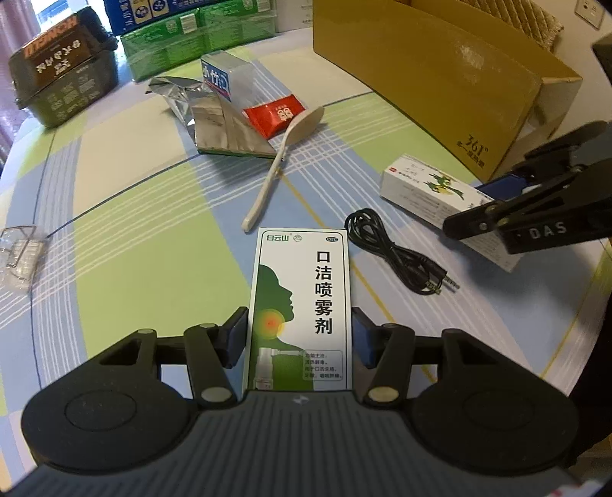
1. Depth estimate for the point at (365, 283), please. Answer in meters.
0.190 m.
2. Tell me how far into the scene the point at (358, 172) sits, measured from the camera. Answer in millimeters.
Somewhere near 243 mm.
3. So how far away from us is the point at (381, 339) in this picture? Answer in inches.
It's about 4.0 in away.
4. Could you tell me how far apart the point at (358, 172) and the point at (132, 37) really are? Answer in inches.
roughly 15.3 in
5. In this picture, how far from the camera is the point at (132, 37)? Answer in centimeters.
That's 28.3 cm.
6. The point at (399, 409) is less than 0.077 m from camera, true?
Yes
